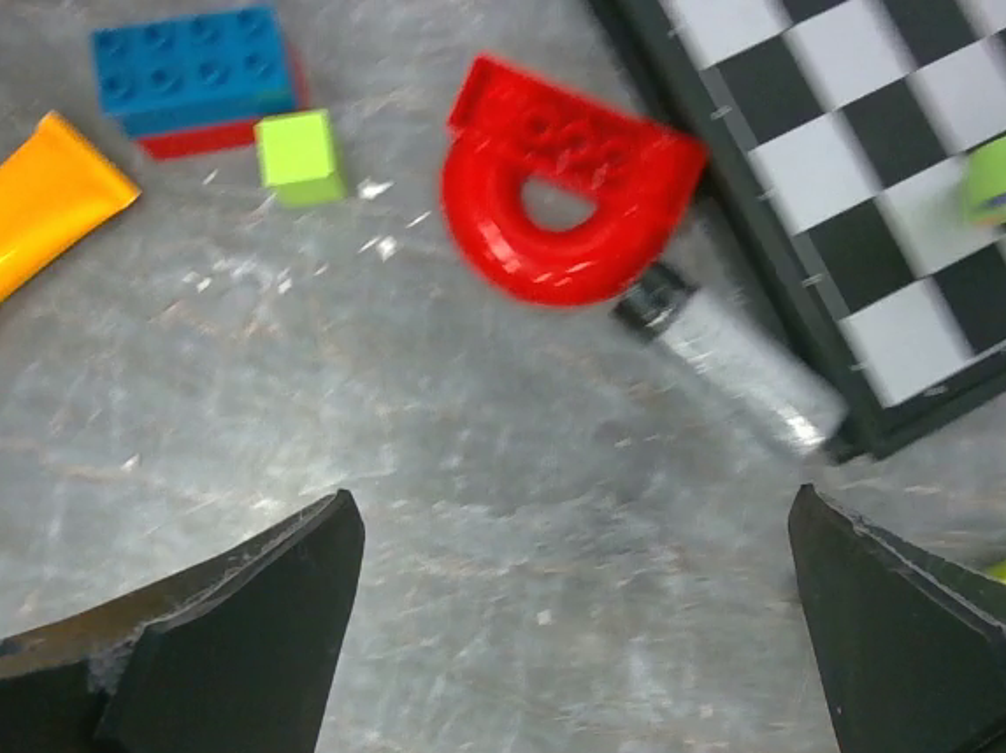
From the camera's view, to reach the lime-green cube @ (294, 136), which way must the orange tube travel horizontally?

right

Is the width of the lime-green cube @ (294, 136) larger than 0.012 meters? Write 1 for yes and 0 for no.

1

